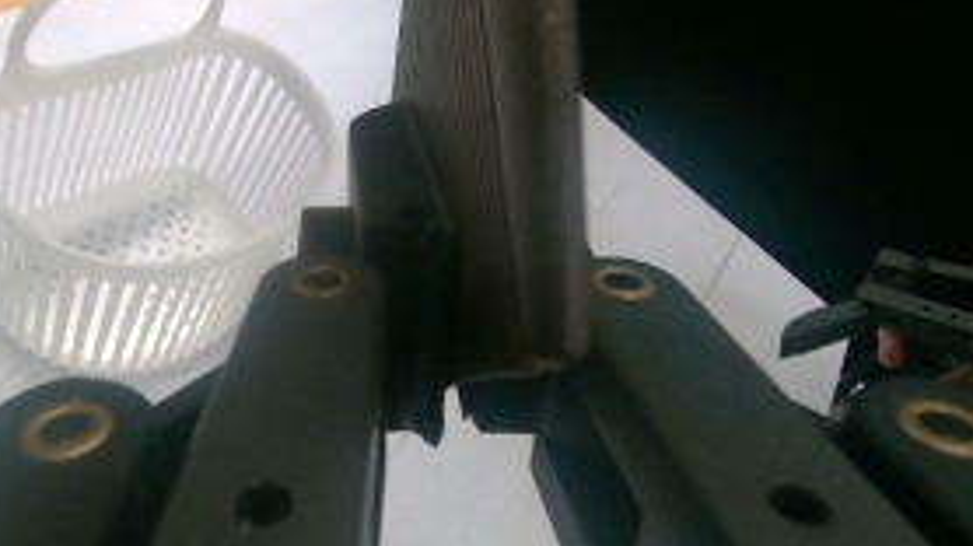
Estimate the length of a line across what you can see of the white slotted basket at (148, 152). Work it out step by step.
Real size: about 15.0 cm
Edges: (33, 348), (223, 5)
Size in the image = sqrt((223 - 33)^2 + (348 - 5)^2) = 392 px
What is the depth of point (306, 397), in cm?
6.5
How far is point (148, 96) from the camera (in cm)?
31.1
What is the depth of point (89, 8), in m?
0.424
